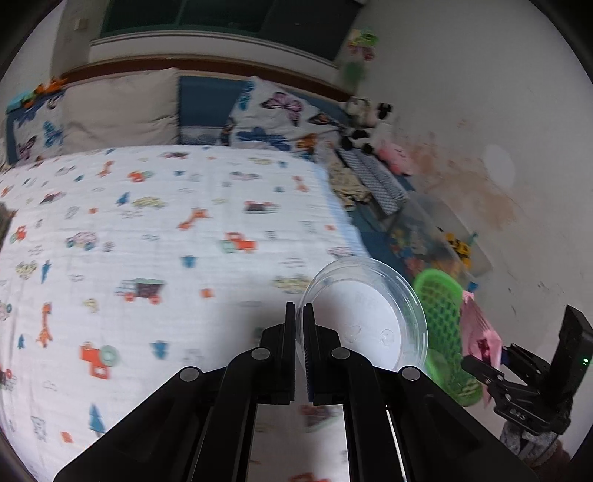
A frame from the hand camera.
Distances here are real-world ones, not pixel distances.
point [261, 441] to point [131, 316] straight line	0.169 metres
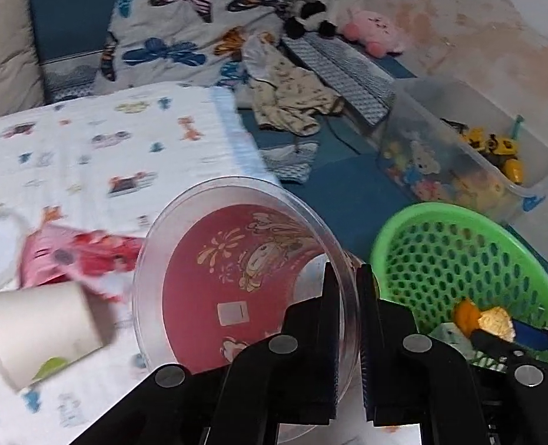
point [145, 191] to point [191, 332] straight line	0.245 metres
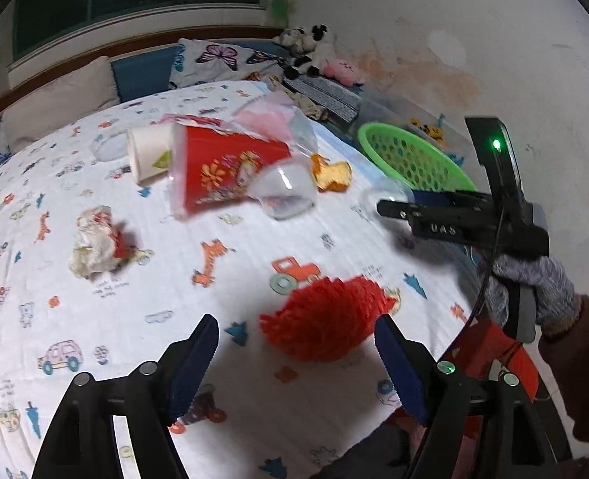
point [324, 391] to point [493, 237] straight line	0.171 metres
